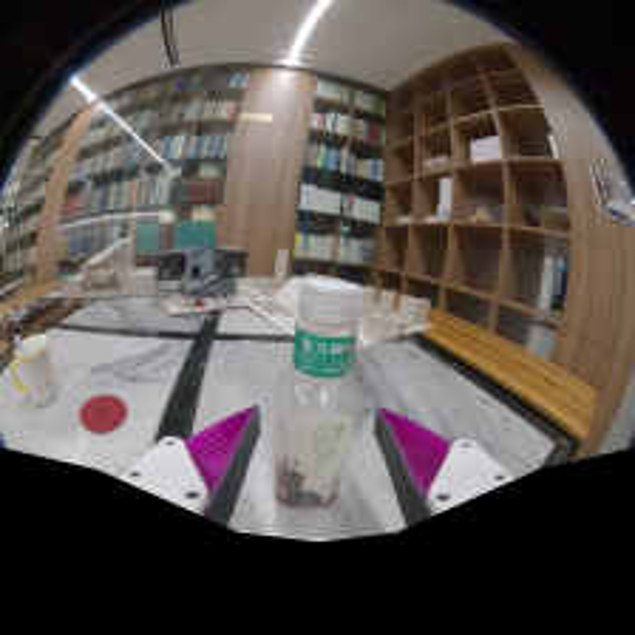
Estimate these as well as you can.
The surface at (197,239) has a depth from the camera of 207.7 cm.
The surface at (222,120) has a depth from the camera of 173.5 cm.
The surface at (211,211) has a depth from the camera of 211.8 cm.
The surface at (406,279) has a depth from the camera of 222.7 cm.
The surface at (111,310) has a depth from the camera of 62.0 cm.
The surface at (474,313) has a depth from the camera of 192.6 cm.
